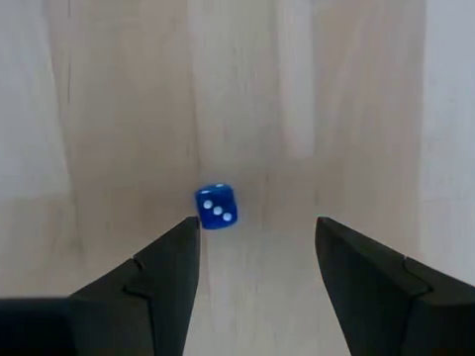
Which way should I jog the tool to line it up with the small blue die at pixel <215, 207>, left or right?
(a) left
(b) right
a
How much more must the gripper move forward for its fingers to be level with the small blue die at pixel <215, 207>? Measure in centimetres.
1.2 cm
